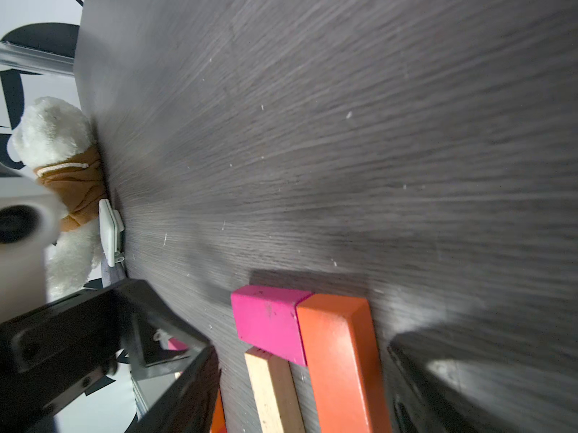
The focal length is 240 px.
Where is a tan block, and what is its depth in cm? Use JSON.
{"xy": [272, 393], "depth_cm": 13.3}
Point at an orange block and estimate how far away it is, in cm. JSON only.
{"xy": [343, 360], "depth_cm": 9.2}
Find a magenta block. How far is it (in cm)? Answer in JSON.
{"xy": [268, 318], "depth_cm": 12.4}
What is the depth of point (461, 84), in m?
0.07
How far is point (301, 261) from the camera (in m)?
0.12
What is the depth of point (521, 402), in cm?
6.8
